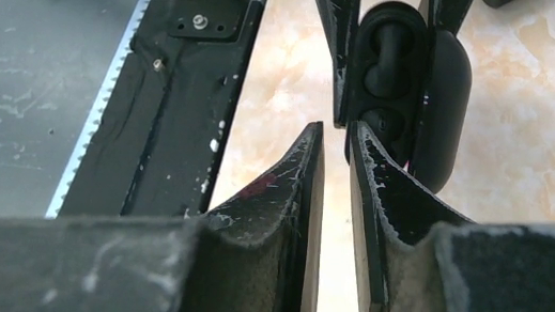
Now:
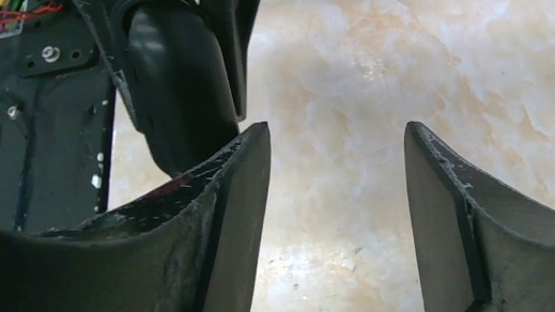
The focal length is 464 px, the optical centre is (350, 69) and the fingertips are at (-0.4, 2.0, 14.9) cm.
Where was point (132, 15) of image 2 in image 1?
[379, 29]
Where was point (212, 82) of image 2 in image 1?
[420, 103]
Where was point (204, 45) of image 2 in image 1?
[426, 68]
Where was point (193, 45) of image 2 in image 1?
[417, 67]
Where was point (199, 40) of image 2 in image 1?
[422, 63]
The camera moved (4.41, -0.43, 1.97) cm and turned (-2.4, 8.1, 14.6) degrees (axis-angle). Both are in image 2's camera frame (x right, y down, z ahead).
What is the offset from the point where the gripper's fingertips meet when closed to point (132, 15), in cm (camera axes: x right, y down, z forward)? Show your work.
Same point in image 1: (379, 29)
Lens distortion: small
With the camera's turn undone = (379, 29) rotated by (2.4, -8.1, -14.6) degrees = (300, 12)
Parallax in x = 300 - 132 = 168 px
Pixels from centre = 300 - 350 = -50 px
Depth = (focal length · move right - pixels from centre · move ahead) / parallax = (464 · 4.41 - (-50) · 1.97) / 168 = (2046.24 - (-98.5)) / 168 = 2144.74 / 168 = 12.8 cm
Right of the camera = (x - centre x) · depth / focal length = (132 - 350) · 12.8 / 464 = -6.0 cm
Down from the camera = (y - centre y) · depth / focal length = (15 - 69) · 12.8 / 464 = -1.5 cm
From the fingertips = (right, down, depth) - fingertips = (-6.0, -1.5, 12.8) - (-0.4, 2.0, 14.9) = (-5.6, -3.5, -2.1) cm
Between the fingers? no
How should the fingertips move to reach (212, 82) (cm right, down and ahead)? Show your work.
Same point in image 1: (420, 103)
Lens distortion: small
With the camera's turn undone = (420, 103) rotated by (2.4, -8.1, -14.6) degrees = (358, 73)
Parallax in x = 358 - 212 = 146 px
Pixels from centre = 358 - 350 = 8 px
Depth = (focal length · move right - pixels from centre · move ahead) / parallax = (464 · 4.41 - 8 · 1.97) / 146 = (2046.24 - 15.76) / 146 = 2030.48 / 146 = 13.9 cm
Right of the camera = (x - centre x) · depth / focal length = (212 - 350) · 13.9 / 464 = -4.1 cm
Down from the camera = (y - centre y) · depth / focal length = (82 - 69) · 13.9 / 464 = 0.4 cm
From the fingertips = (right, down, depth) - fingertips = (-4.1, 0.4, 13.9) - (-0.4, 2.0, 14.9) = (-3.7, -1.6, -1.0) cm
Between the fingers? maybe
